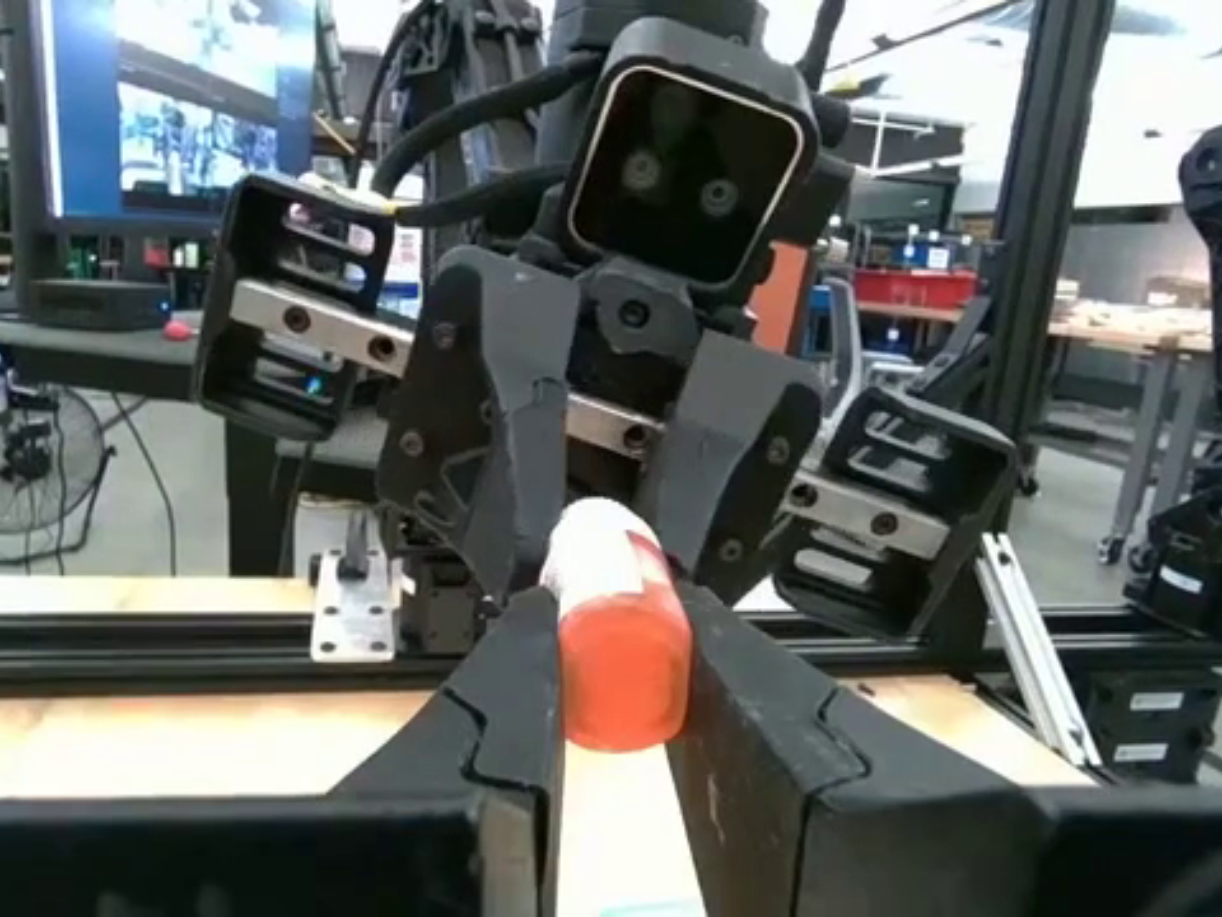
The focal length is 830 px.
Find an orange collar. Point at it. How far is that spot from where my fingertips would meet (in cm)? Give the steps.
Where the fingertips would meet: pixel (603, 611), depth ≈ 11.0 cm
Orange collar: pixel (625, 648), depth ≈ 9.1 cm
Ahead = object depth - fingertip depth = 9.1 - 11.0 = -1.9 cm
Right of the fingertips ≈ 0.1 cm
Down from the fingertips ≈ 0.1 cm
Total distance = sqrt(ahead^2 + right^2 + down^2) = sqrt((-1.9)^2 + 0.1^2 + 0.1^2) = 1.9 cm
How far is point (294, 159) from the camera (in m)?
1.414
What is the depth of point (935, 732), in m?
0.507
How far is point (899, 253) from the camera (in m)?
4.896
